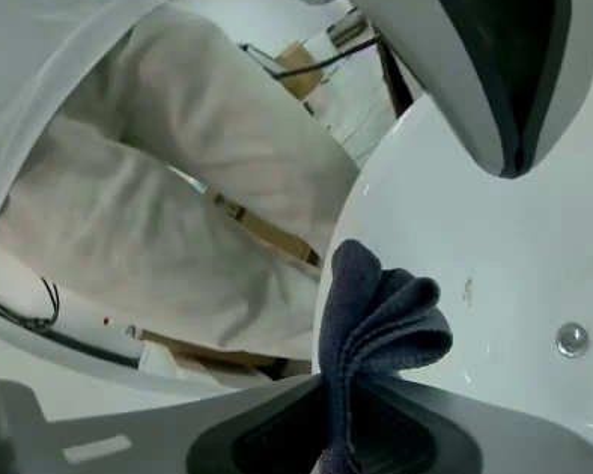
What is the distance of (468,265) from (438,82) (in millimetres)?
278

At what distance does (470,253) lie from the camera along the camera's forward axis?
250mm

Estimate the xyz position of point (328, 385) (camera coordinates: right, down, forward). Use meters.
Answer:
(0.012, 0.067, 0.089)

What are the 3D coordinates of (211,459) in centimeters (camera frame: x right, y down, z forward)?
(-2.4, 5.3, 4.1)

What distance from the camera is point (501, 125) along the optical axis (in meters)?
0.053

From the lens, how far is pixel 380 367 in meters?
0.088

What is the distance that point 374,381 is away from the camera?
3.14 inches

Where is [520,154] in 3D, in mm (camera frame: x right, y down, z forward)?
(78, -33, 56)

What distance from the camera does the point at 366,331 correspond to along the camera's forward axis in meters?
0.094

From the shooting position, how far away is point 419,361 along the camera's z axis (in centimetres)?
8.5

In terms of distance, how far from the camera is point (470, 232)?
0.253 metres

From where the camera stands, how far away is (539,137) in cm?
5.0

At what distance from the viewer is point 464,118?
59mm
